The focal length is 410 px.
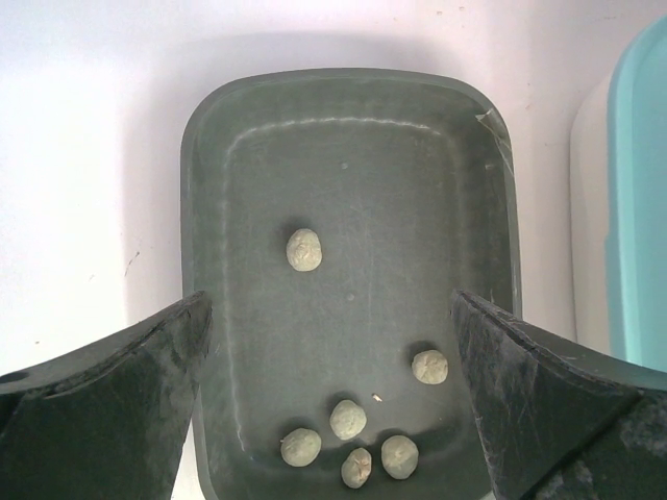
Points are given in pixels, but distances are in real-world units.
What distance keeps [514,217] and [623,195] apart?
3.02 inches

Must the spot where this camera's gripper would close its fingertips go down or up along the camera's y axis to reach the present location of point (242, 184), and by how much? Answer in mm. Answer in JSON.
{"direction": "up", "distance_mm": 76}

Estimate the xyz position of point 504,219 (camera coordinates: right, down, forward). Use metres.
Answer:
(0.134, -0.025, 0.323)

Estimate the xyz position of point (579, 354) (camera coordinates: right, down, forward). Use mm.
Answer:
(52, 22, 87)

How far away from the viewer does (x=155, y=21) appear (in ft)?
1.146

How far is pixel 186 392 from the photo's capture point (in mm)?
124

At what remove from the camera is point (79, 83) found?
1.124ft

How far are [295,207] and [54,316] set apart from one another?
0.737 ft

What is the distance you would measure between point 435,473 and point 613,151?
0.301 meters

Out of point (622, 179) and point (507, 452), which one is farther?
point (622, 179)

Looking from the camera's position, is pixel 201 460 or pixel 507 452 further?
pixel 201 460

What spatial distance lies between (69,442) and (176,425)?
5.0cm

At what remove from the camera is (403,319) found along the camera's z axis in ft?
1.221

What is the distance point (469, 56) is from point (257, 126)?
8.23 inches

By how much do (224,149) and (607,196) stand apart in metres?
0.307

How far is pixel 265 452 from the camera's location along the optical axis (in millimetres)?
357

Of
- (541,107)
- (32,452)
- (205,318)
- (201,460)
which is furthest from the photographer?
(541,107)

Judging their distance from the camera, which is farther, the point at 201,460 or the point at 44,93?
the point at 44,93

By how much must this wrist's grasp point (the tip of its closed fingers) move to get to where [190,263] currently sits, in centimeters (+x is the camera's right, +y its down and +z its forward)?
(-10.4, -1.0, 14.4)

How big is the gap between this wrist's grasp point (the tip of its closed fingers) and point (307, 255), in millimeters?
194

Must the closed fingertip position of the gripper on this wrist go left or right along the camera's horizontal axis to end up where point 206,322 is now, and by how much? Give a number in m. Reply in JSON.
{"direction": "left", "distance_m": 0.044}

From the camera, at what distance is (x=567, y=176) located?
389mm

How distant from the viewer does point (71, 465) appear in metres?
0.071

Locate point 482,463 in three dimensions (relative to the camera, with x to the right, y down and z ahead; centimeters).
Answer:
(12.5, 18.3, 34.6)

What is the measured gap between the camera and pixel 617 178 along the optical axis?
29.8cm

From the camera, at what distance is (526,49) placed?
38.4cm

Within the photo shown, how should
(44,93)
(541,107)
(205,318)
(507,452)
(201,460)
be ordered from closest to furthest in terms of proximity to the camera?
(507,452), (205,318), (201,460), (44,93), (541,107)
